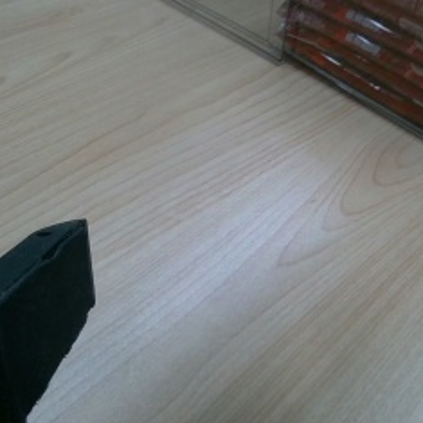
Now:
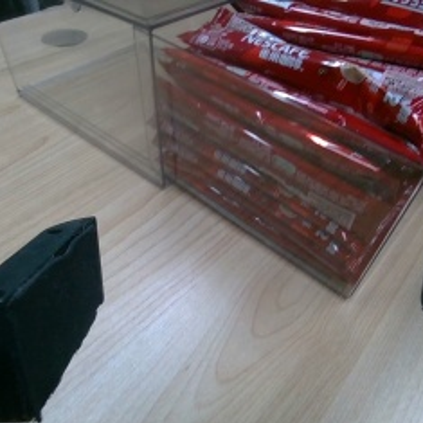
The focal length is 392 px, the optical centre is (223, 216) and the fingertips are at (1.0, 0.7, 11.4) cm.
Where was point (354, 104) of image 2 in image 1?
out of view
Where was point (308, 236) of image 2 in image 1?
out of view
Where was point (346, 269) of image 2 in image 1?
out of view
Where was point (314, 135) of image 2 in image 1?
out of view
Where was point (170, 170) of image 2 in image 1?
[289, 45]
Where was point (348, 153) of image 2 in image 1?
out of view
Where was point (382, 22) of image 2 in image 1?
out of view
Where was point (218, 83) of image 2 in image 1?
out of view
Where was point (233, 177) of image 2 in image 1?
[362, 40]
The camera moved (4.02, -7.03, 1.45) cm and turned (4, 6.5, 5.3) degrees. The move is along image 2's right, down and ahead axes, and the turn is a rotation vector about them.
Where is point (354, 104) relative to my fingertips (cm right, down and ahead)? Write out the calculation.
Match in image 1: out of view, so can't triangulate
Depth ≈ 18.0 cm
Right of the camera = (x − centre x) × depth / focal length = (354 − 223) × 18.0 / 392 = 6.0 cm
Down from the camera = (y − centre y) × depth / focal length = (104 − 216) × 18.0 / 392 = -5.1 cm
Offset = (right, down, depth) − fingertips = (6.0, -5.1, 18.0) − (1.0, 0.7, 11.4) = (5.0, -5.8, 6.6) cm
Between the fingers? no
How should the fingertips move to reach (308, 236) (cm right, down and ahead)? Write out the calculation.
Match in image 1: out of view, so can't triangulate
Depth ≈ 21.1 cm
Right of the camera = (x − centre x) × depth / focal length = (308 − 223) × 21.1 / 392 = 4.6 cm
Down from the camera = (y − centre y) × depth / focal length = (236 − 216) × 21.1 / 392 = 1.1 cm
Offset = (right, down, depth) − fingertips = (4.6, 1.1, 21.1) − (1.0, 0.7, 11.4) = (3.6, 0.4, 9.7) cm
Between the fingers? no
